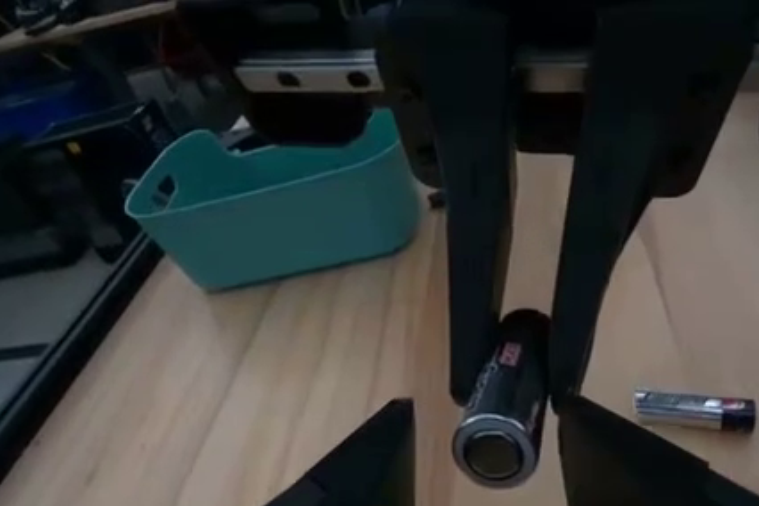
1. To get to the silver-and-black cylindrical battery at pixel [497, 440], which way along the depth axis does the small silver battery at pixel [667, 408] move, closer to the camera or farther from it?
Closer
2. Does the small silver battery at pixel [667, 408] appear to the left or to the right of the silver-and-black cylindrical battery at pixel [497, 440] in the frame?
Right
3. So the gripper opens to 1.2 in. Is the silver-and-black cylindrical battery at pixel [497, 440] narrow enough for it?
Yes
